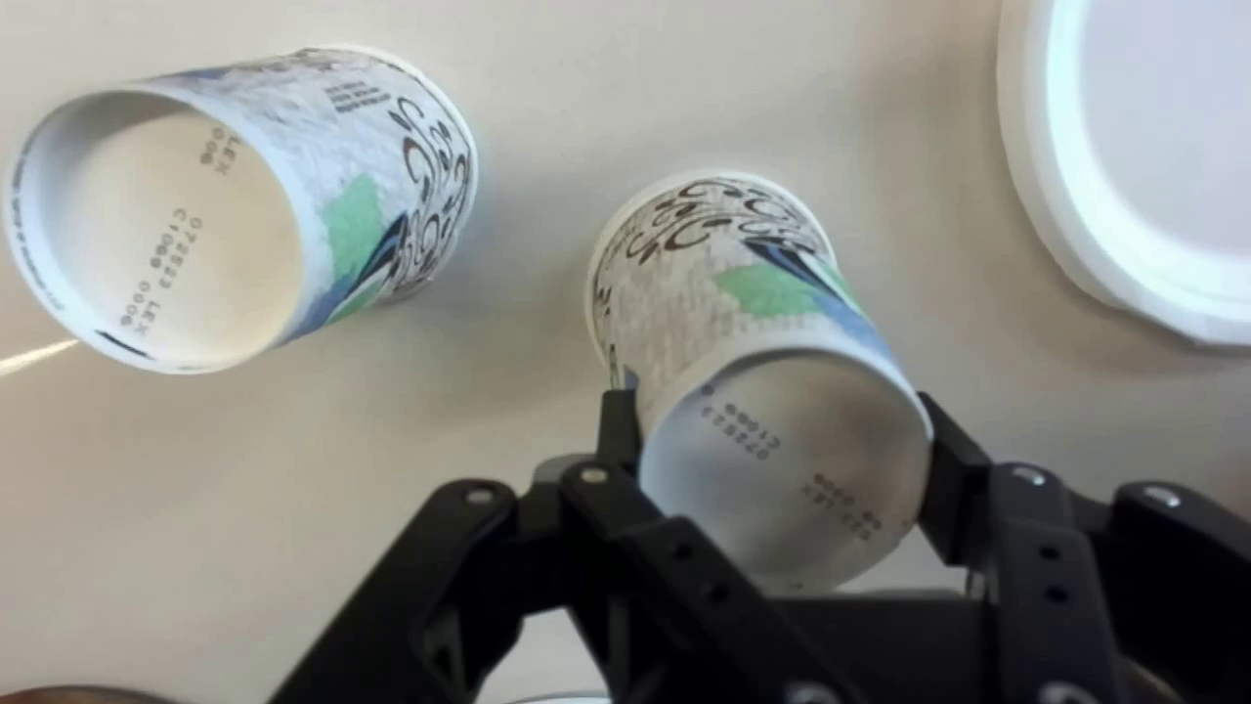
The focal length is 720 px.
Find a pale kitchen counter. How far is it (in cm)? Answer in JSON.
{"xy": [518, 372], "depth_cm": 28.1}
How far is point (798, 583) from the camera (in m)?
0.154
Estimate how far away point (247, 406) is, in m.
0.284
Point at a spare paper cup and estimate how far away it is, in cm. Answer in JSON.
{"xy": [244, 215], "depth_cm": 15.2}
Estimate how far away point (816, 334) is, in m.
0.135
